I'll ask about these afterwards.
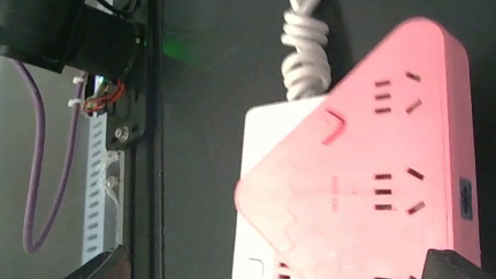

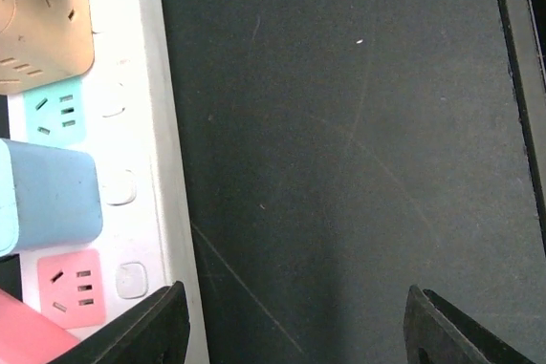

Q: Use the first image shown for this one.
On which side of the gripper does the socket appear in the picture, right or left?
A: right
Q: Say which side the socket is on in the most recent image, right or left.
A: left
